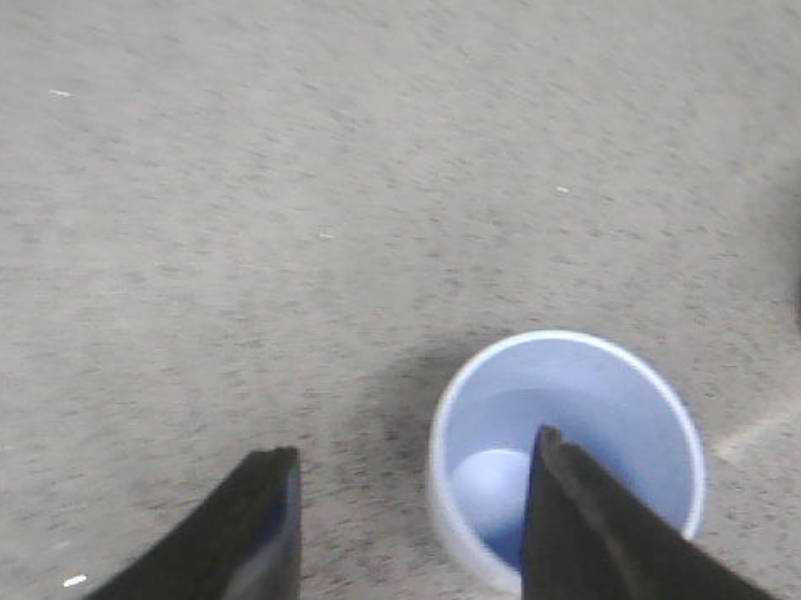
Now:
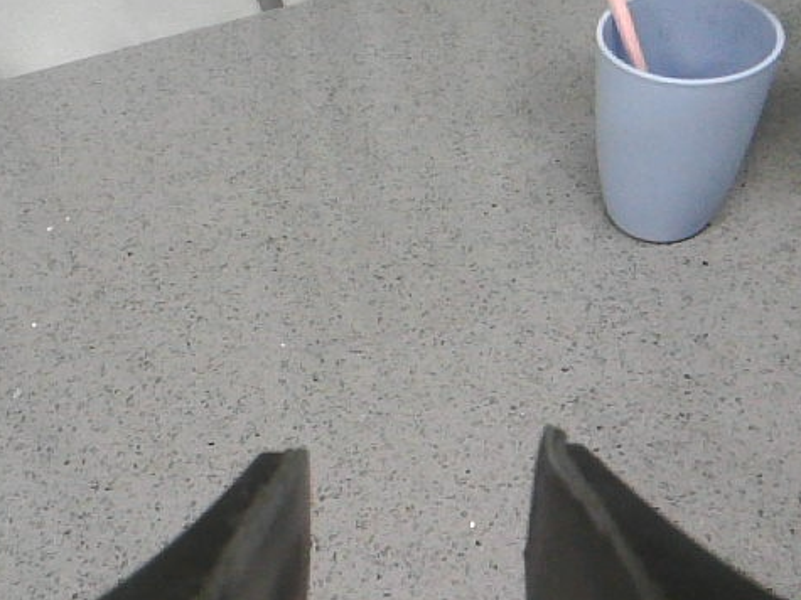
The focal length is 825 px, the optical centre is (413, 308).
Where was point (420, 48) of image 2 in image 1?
[174, 146]
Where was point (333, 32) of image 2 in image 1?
[34, 97]
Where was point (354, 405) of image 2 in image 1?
out of view
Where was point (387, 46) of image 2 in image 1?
[122, 137]
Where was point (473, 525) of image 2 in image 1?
out of view
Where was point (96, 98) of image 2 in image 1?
out of view
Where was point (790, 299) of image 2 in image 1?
out of view
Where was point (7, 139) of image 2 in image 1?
out of view
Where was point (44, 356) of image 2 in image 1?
out of view
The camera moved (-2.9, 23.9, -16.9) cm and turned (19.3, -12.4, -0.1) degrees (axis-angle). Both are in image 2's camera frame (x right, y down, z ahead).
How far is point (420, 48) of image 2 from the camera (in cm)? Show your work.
Same point in image 1: (174, 146)
Lens distortion: small
Without the rotation = (174, 146) rotated by (-19.3, 12.4, 0.1) degrees = (362, 428)
Disparity in y = 428 - 48 = 380 px
Pixels from centre = 428 - 308 = 120 px
Depth = (focal length * move down - pixels from centre * move ahead) / disparity = (825 * 23.9 - 120 * (-16.9)) / 380 = (19717.5 - (-2028)) / 380 = 21745.5 / 380 = 57.2 cm
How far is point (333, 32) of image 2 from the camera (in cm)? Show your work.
Same point in image 1: (34, 97)
Lens distortion: small
Without the rotation = (34, 97) rotated by (-19.3, 12.4, 0.1) degrees = (242, 385)
Disparity in y = 385 - 32 = 353 px
Pixels from centre = 385 - 308 = 77 px
Depth = (focal length * move down - pixels from centre * move ahead) / disparity = (825 * 23.9 - 77 * (-16.9)) / 353 = (19717.5 - (-1301.3)) / 353 = 21018.8 / 353 = 59.5 cm
